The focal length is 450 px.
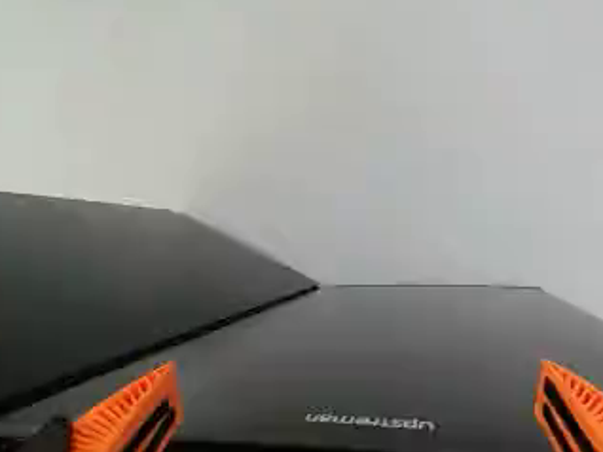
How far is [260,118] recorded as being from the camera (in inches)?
42.19

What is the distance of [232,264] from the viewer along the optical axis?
840 millimetres

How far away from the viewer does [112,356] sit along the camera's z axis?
394 mm

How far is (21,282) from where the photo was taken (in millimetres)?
463

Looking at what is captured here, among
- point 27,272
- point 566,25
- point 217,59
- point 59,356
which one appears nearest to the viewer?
point 59,356

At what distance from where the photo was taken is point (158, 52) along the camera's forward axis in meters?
1.16

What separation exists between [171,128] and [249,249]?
1.173 feet

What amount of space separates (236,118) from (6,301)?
748mm

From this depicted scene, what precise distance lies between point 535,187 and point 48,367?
33.93 inches

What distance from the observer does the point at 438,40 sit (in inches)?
37.47

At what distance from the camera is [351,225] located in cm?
99.4

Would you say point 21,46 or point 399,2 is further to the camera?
point 21,46

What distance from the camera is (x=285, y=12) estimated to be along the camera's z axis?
1061mm

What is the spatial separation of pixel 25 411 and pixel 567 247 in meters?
0.90

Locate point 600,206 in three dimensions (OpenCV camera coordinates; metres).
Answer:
(0.585, -0.040, 0.836)

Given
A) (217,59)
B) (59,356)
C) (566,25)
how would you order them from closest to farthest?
(59,356) → (566,25) → (217,59)

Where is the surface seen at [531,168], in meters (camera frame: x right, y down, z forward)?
(0.463, -0.116, 0.881)

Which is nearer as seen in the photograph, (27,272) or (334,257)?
(27,272)

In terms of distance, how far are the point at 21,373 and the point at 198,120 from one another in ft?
2.83

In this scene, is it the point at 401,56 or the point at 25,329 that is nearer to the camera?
the point at 25,329

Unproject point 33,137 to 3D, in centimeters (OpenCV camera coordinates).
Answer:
(-67.4, -21.7, 126.6)

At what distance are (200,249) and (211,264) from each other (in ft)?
0.28

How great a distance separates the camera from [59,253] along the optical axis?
56.5 centimetres
